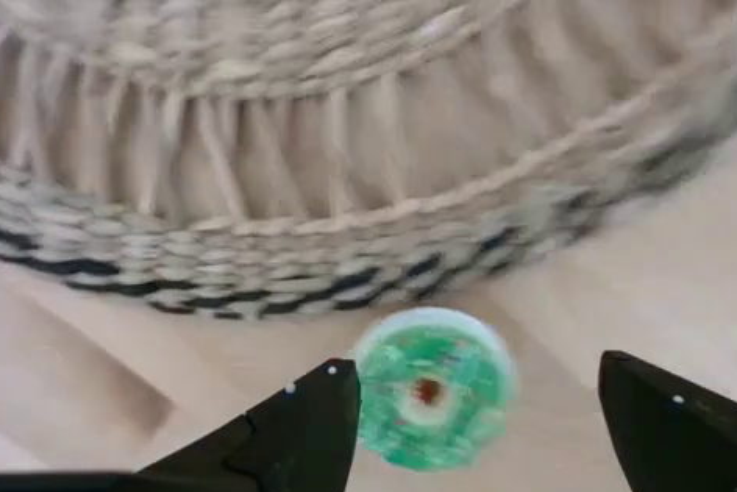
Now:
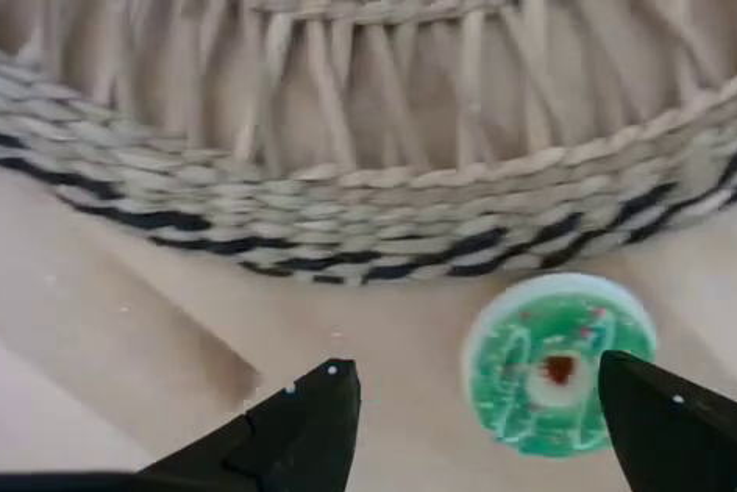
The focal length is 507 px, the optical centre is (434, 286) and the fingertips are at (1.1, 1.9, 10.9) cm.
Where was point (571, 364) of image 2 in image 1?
[437, 387]
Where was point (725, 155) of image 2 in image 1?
[561, 202]
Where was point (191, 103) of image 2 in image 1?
[99, 167]
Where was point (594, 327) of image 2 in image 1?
[453, 355]
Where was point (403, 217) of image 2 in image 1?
[289, 260]
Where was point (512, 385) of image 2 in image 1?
[384, 403]
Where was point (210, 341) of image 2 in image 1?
[124, 374]
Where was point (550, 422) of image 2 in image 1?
[419, 438]
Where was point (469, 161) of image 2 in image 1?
[341, 211]
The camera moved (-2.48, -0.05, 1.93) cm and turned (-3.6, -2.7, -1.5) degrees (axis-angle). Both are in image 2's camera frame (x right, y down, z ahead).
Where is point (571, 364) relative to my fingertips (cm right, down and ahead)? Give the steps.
Same point in image 1: (437, 387)
Lens distortion: small
Corrected for the turn = (437, 387) rotated by (3.6, 2.7, 1.5) degrees = (459, 355)
Parallax in x = 459 - 571 = -112 px
Pixels from centre = 459 - 434 = 25 px
Depth = (focal length * move right - pixels from centre * move ahead) / parallax = (507 * (-2.48) - 25 * 1.93) / (-112) = (-1257.36 - 48.25) / (-112) = -1305.61 / (-112) = 11.7 cm
Right of the camera = (x - centre x) * depth / focal length = (571 - 434) * 11.7 / 507 = 3.2 cm
Down from the camera = (y - centre y) * depth / focal length = (364 - 286) * 11.7 / 507 = 1.8 cm
Offset = (right, down, depth) - fingertips = (3.2, 1.8, 11.7) - (1.1, 1.9, 10.9) = (2.1, -0.1, 0.8) cm
If I closed now, would that point be between the fingertips? maybe
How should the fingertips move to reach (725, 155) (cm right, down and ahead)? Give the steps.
Same point in image 1: (561, 202)
Lens distortion: small
Corrected for the turn = (561, 202) rotated by (3.6, 2.7, 1.5) degrees = (591, 171)
Parallax in x = 591 - 725 = -134 px
Pixels from centre = 591 - 434 = 157 px
Depth = (focal length * move right - pixels from centre * move ahead) / parallax = (507 * (-2.48) - 157 * 1.93) / (-134) = (-1257.36 - 303.01) / (-134) = -1560.37 / (-134) = 11.6 cm
Right of the camera = (x - centre x) * depth / focal length = (725 - 434) * 11.6 / 507 = 6.7 cm
Down from the camera = (y - centre y) * depth / focal length = (155 - 286) * 11.6 / 507 = -3.0 cm
Offset = (right, down, depth) - fingertips = (6.7, -3.0, 11.6) - (1.1, 1.9, 10.9) = (5.6, -4.9, 0.7) cm
If I closed now, would that point be between the fingertips? no
